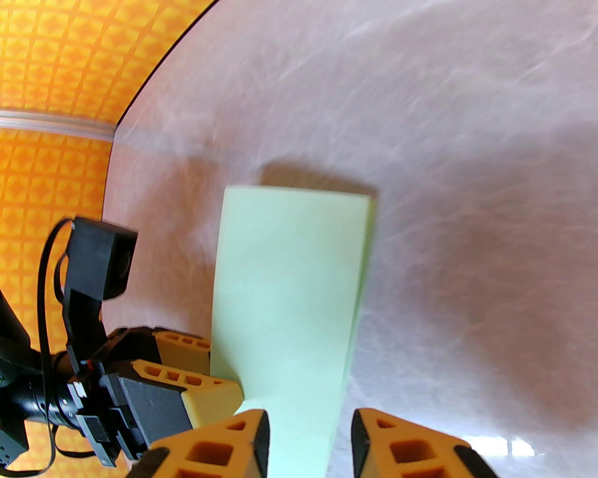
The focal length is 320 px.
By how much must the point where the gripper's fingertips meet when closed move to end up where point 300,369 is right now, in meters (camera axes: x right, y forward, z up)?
(-0.004, 0.065, -0.009)

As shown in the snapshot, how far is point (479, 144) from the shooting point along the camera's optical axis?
106 millimetres

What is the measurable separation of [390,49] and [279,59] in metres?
0.095

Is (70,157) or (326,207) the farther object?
(70,157)

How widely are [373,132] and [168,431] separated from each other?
0.609ft

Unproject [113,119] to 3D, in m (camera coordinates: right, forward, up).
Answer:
(-0.466, 0.594, 0.337)

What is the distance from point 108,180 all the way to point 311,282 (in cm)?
62.2

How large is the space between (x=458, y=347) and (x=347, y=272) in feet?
0.203

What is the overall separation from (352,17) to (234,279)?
0.178 m

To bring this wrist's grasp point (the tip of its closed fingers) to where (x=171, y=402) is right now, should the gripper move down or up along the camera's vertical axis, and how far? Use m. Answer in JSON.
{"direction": "down", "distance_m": 0.024}

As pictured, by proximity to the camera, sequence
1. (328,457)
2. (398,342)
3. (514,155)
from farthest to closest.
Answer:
1. (328,457)
2. (398,342)
3. (514,155)

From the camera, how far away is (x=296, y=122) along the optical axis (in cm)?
17.8

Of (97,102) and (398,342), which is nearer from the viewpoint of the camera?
(398,342)

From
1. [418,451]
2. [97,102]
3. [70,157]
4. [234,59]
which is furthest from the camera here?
[70,157]

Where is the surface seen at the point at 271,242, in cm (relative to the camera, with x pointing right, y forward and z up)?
(-1.6, 16.1, 0.8)

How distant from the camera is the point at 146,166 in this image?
369 mm

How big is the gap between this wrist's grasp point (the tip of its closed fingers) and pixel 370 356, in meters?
0.056

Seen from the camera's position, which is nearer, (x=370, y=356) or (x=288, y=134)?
(x=370, y=356)

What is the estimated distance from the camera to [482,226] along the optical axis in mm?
106

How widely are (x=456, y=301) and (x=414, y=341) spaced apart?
0.084ft

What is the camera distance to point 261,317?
162 mm

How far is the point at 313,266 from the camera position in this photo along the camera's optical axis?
0.153 metres

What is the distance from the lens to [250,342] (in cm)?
16.5

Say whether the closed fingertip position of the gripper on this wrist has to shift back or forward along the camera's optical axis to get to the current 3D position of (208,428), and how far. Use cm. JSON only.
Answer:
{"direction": "back", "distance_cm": 1.9}

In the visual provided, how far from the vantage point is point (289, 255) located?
157mm

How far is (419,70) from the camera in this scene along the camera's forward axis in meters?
0.123

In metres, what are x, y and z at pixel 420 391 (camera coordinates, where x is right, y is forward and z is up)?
(0.051, 0.119, -0.058)
